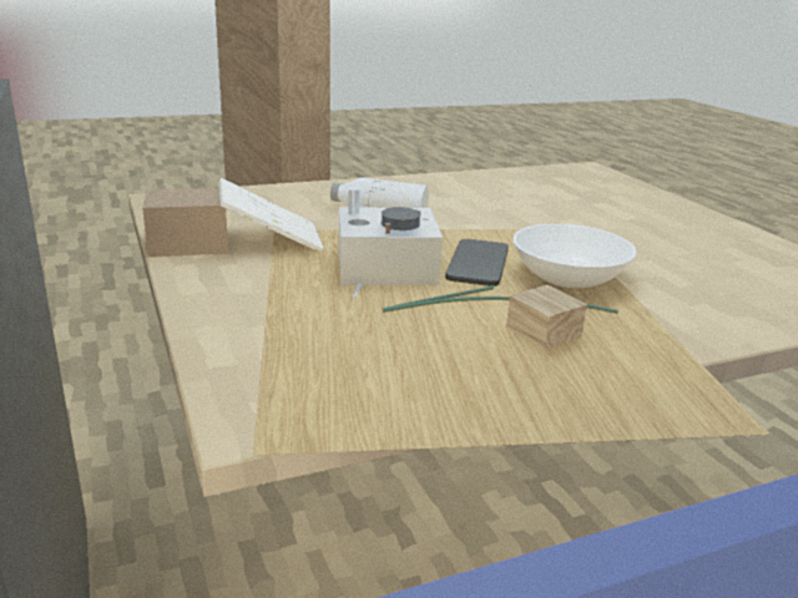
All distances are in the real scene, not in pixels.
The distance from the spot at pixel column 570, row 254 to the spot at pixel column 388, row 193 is 0.294 m.
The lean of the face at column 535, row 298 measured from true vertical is 90°.
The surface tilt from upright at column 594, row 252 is 41°.
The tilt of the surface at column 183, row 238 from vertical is 0°.
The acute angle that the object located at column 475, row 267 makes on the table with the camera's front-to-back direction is 12°.
